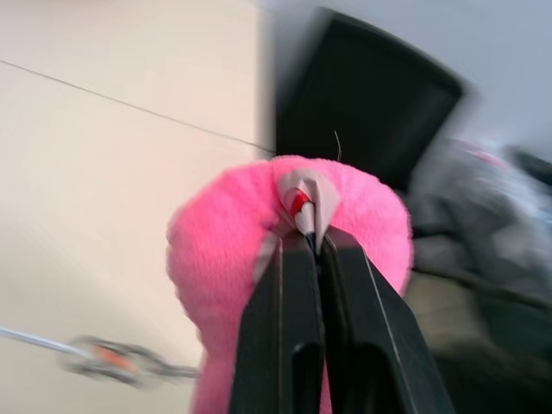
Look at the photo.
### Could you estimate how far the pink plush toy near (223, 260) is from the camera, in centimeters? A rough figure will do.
approximately 9cm

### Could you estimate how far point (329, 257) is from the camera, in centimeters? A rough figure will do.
approximately 8cm

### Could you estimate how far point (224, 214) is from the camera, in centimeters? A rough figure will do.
approximately 10cm

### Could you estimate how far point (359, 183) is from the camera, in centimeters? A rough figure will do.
approximately 11cm

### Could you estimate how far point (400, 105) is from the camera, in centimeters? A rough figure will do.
approximately 85cm

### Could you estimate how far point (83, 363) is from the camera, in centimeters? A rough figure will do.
approximately 21cm

